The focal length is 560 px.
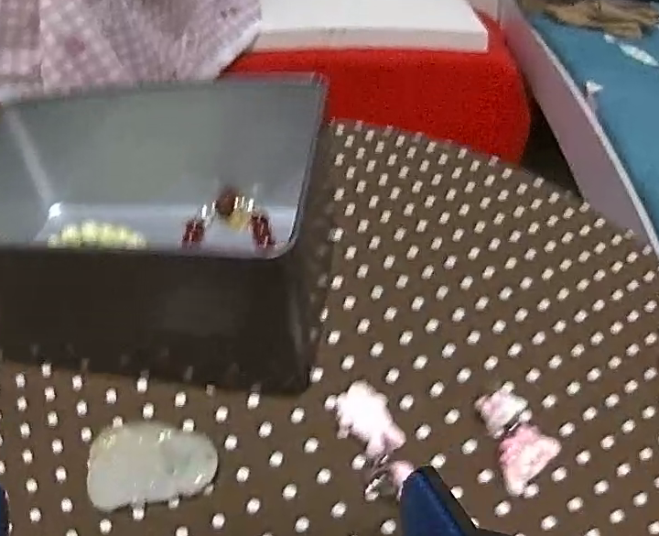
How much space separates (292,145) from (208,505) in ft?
0.463

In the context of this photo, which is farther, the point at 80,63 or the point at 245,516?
the point at 80,63

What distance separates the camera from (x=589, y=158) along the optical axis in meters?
0.934

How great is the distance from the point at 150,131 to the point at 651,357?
22.6cm

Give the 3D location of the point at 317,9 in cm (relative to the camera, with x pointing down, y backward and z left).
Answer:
(-61.4, -125.9, 0.2)

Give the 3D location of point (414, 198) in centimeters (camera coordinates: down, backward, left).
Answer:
(-3.3, -26.3, -4.0)

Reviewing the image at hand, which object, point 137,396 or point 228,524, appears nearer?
point 228,524

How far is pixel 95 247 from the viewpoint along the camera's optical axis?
148 mm

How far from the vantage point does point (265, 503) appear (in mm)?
165

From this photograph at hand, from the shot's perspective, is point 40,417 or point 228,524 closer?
point 228,524

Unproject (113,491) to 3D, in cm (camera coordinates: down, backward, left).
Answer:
(7.0, -15.9, 6.7)

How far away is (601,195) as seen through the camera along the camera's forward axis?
2.910 feet

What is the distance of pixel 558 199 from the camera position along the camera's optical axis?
0.264 meters

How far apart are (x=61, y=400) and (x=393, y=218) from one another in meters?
0.160

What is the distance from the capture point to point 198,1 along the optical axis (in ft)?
3.452

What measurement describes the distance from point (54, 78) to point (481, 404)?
0.728 metres

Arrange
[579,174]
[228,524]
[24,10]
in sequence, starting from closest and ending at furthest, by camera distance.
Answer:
[228,524] → [24,10] → [579,174]

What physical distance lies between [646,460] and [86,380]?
0.211 m

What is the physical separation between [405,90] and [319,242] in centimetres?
110.5

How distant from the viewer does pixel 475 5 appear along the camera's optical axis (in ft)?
4.608

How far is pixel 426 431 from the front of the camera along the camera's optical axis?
18.4 cm

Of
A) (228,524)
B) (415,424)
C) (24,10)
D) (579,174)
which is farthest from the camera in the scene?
(579,174)

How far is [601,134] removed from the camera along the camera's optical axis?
2.888 feet
